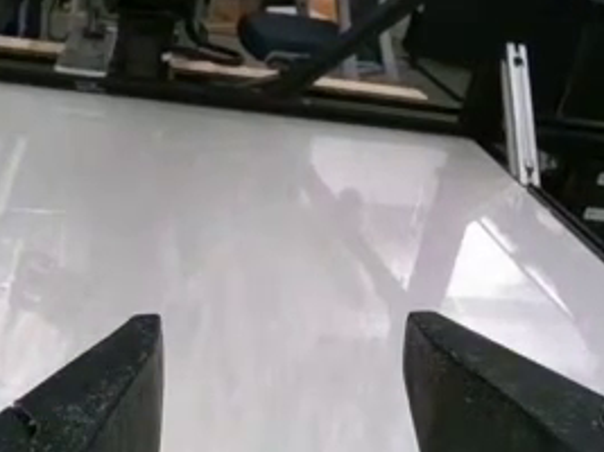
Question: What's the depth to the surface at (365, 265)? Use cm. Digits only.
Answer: 49.7

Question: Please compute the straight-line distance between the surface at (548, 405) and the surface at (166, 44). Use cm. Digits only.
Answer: 68.8

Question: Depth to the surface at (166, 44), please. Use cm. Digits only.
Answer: 71.6

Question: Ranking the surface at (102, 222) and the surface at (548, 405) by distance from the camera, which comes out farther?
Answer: surface at (102, 222)

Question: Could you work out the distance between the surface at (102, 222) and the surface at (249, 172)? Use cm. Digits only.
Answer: 16.3

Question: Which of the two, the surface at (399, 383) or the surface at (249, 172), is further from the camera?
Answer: surface at (249, 172)

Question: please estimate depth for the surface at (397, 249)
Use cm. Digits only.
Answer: 52.9

